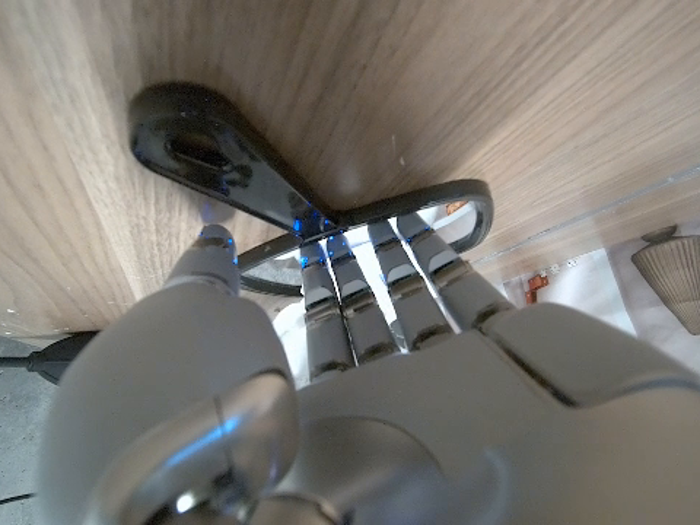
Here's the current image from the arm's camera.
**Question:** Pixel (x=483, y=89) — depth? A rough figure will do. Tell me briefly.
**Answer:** That's 0.11 m.

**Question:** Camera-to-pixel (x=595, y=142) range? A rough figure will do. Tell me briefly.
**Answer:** 0.17 m from the camera.

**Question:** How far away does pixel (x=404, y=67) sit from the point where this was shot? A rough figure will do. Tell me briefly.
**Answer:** 0.09 m.

